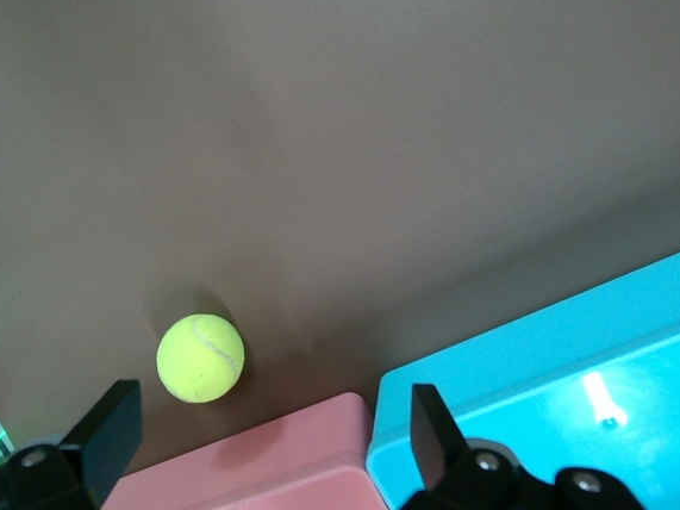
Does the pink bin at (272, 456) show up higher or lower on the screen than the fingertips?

Lower

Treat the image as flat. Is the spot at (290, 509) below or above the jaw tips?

Below

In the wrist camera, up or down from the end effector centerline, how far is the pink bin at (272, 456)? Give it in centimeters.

Down by 12.9 cm

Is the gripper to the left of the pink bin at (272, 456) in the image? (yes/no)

No

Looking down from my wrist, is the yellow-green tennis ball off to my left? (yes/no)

Yes

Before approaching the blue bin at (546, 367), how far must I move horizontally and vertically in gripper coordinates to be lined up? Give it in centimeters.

Right by 15.1 cm and down by 3.6 cm

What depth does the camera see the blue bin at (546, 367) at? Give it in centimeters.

27.1 cm

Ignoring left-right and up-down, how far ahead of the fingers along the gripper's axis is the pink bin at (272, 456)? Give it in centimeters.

15.8 cm

